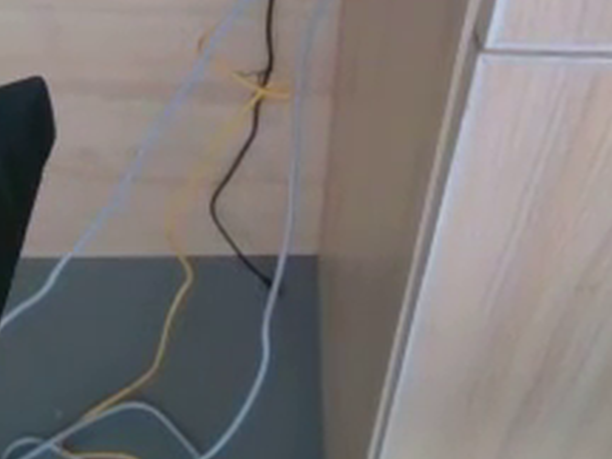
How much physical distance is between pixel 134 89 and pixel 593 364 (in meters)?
0.599

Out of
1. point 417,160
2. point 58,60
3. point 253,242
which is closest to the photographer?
point 417,160

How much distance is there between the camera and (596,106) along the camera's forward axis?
1.456 feet

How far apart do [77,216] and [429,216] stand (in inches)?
29.94

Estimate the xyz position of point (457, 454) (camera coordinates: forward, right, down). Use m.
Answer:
(0.672, 0.107, 0.159)

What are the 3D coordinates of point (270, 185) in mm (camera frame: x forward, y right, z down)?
(1121, -43, -50)

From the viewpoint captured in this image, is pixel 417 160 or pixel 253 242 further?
pixel 253 242

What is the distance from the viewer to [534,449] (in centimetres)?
67.5

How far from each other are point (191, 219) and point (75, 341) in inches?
7.89

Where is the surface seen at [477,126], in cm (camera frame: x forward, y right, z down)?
(44.9, 8.3, -4.9)

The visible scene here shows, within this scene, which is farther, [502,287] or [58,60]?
[58,60]

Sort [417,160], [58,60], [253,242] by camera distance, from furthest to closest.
[253,242] > [58,60] > [417,160]

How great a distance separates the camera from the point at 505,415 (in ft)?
2.094

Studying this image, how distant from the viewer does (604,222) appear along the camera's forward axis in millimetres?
507

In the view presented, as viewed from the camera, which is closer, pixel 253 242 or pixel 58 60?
pixel 58 60

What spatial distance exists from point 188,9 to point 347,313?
1.118ft

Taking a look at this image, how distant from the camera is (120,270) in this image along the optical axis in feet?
3.960

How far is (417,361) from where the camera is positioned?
583mm

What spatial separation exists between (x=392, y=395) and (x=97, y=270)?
67.4 centimetres

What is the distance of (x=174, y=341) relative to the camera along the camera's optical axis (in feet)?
3.805

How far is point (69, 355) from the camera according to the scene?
114.7 centimetres

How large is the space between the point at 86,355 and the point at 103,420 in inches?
3.35

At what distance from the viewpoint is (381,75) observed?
0.639 m
